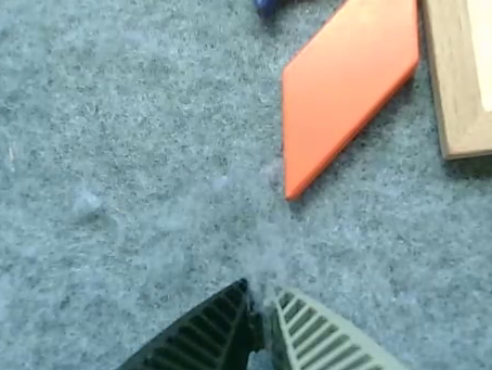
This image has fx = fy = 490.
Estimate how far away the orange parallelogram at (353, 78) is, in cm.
13.0
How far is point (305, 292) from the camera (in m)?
0.132
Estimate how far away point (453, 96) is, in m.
0.124
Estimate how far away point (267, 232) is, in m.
0.136
